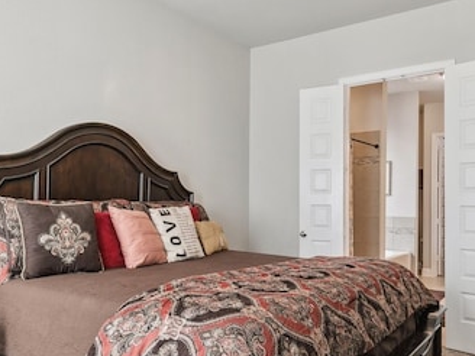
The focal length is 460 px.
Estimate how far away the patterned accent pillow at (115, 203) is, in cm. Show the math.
Opposite edges: (93, 206), (133, 202)
True span ≈ 25.6 cm
Apparent span = √((133 − 93)² + (206 − 202)²) = 40 px
Distance = focal length × true span / apparent span = 460 × 25.6 / 40 = 294.4 cm
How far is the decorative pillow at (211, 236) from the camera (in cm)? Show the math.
Opposite edges: (206, 220), (217, 252)
True span ≈ 24.7 cm
Apparent span = √((217 − 206)² + (252 − 220)²) = 34 px
Distance = focal length × true span / apparent span = 460 × 24.7 / 34 = 334.2 cm
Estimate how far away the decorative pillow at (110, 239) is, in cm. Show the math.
Opposite edges: (102, 210), (114, 269)
True span ≈ 35.0 cm
Apparent span = √((114 − 102)² + (269 − 210)²) = 60 px
Distance = focal length × true span / apparent span = 460 × 35.0 / 60 = 268.3 cm
